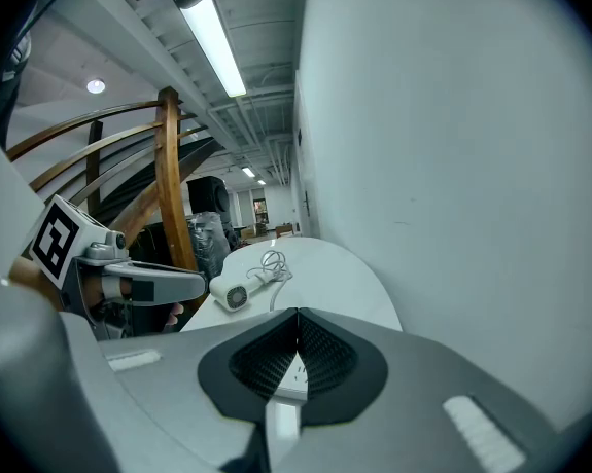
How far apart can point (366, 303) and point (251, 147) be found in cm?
325.9

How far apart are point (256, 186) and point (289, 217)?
1.104 meters

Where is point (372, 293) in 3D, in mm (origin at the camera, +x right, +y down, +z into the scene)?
(182, 138, 338)

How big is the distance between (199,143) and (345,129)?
2.747 m

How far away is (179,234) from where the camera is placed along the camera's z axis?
3.752ft

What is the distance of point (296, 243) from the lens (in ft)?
3.024

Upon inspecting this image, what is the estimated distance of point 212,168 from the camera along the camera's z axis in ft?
10.388

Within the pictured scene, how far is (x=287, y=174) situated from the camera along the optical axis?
340.5cm

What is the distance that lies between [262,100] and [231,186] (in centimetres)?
241.4

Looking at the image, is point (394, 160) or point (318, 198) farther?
point (318, 198)

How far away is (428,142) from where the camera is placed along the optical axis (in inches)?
6.95

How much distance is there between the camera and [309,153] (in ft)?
3.811

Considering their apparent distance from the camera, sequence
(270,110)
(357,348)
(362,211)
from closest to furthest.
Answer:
(357,348) → (362,211) → (270,110)

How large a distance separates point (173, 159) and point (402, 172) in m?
1.601

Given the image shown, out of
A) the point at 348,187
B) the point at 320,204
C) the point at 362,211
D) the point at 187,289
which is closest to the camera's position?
the point at 187,289

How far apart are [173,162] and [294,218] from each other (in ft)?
9.616

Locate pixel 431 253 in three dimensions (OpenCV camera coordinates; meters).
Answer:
(0.236, 0.031, 0.217)

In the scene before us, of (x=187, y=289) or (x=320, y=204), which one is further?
(x=320, y=204)

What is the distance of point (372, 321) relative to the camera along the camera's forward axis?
0.843 ft

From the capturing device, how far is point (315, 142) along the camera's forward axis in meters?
0.918

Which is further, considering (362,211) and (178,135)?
(178,135)

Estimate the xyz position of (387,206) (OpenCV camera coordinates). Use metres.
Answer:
(0.219, -0.072, 0.334)

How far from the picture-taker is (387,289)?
373 millimetres
